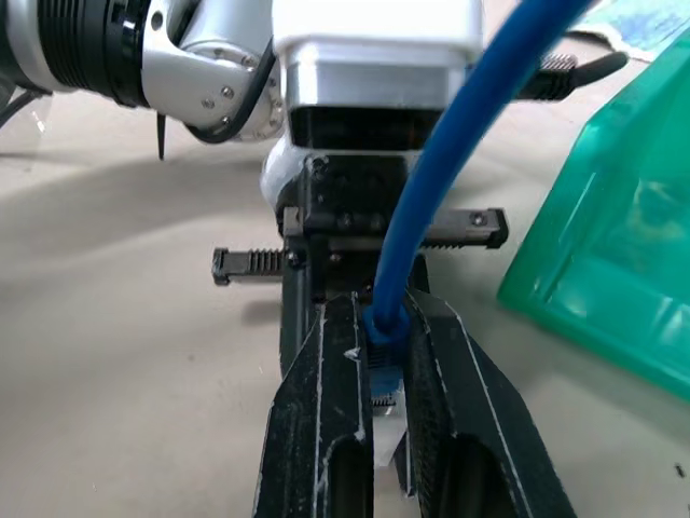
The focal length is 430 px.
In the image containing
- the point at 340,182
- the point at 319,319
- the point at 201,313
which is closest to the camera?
the point at 319,319

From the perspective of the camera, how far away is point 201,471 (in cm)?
12.5

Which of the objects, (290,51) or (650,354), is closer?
(290,51)

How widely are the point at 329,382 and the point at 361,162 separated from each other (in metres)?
0.070

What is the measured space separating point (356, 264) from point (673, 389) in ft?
0.341

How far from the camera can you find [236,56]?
0.548 feet

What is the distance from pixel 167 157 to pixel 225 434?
17.8 cm

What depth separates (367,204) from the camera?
11.7cm

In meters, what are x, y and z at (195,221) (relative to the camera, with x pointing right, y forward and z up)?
(-0.070, 0.207, 0.018)

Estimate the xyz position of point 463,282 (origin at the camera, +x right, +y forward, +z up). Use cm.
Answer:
(5.1, 17.5, -1.0)

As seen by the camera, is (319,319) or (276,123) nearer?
(319,319)

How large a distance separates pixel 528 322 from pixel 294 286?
0.093 m

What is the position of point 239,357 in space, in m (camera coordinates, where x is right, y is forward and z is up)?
(-0.036, 0.152, -0.036)

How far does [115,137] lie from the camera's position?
0.269 m

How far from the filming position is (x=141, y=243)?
19.7 cm

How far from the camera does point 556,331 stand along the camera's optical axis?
0.493 ft

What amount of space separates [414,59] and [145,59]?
5.01 inches

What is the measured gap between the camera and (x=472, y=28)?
88 mm

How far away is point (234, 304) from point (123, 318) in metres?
0.043

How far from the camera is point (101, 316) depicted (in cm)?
16.6

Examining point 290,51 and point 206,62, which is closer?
point 290,51

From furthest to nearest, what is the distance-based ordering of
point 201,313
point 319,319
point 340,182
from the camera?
point 201,313 > point 340,182 > point 319,319

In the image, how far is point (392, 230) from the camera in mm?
66
